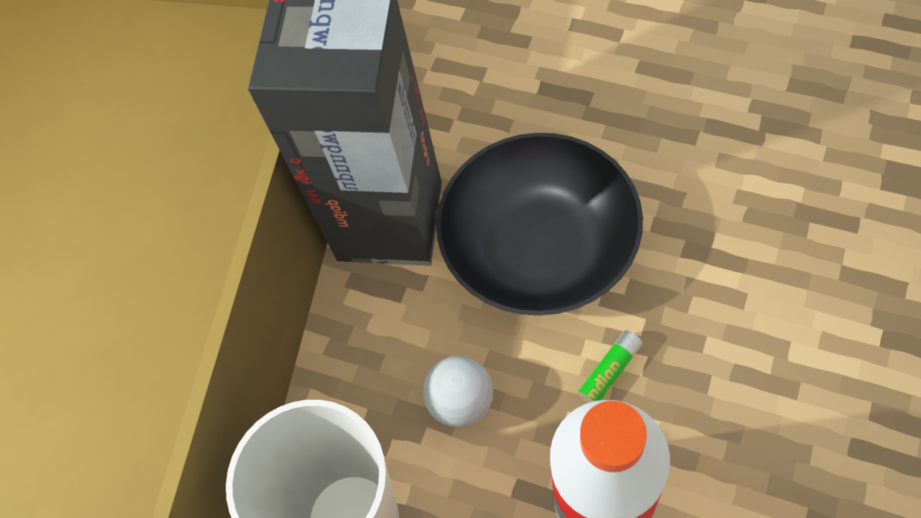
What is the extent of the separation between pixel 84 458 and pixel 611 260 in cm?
35.8

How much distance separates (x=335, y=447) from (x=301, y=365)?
9.6 centimetres

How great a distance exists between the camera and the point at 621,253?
607 millimetres

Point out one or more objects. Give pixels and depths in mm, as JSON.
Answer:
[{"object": "battery", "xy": [610, 367], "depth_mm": 582}, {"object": "box", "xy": [351, 125], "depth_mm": 491}]

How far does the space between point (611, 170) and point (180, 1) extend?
38.0 cm

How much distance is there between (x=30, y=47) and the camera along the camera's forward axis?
75.8cm

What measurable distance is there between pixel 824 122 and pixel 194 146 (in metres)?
0.448

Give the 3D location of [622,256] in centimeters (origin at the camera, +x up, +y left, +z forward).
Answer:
(0.2, -10.3, 60.3)

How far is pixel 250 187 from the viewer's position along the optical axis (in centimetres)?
67.9

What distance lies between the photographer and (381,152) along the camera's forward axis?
1.681 feet

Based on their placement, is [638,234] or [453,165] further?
[453,165]

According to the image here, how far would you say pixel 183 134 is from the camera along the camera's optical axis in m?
0.705

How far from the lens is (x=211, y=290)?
0.647 m

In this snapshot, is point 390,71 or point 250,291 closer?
point 390,71

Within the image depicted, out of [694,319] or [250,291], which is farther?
[694,319]

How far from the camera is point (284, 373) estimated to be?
0.602 m

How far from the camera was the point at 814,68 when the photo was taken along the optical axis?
26.59 inches

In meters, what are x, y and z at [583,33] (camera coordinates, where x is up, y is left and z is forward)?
(0.168, -0.092, 0.710)
